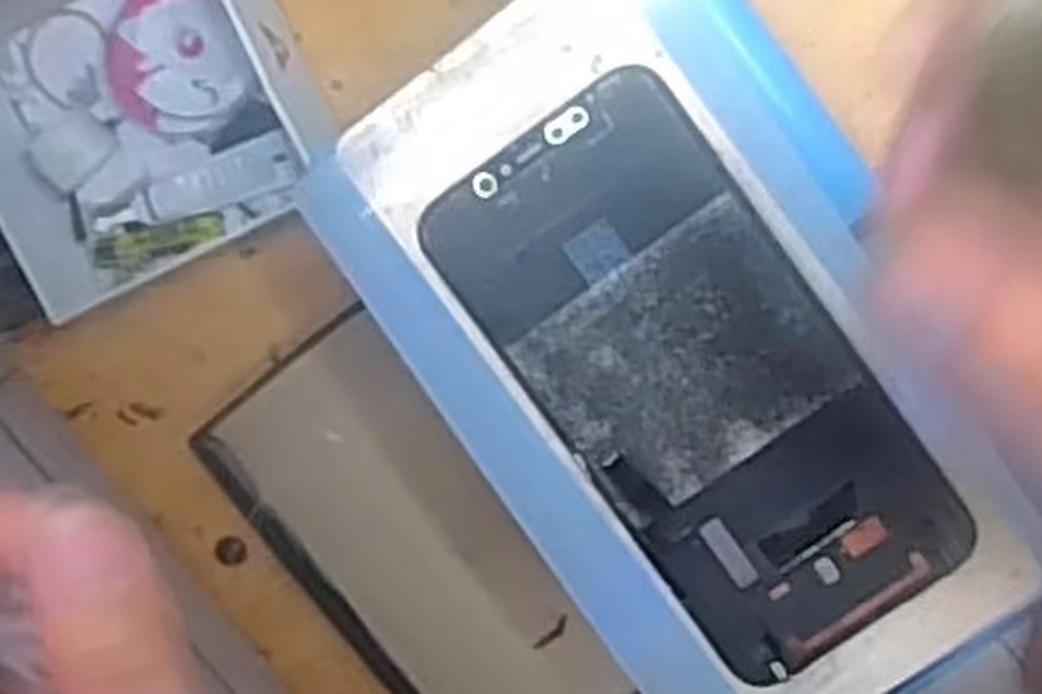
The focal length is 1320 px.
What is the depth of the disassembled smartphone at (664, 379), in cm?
31.9
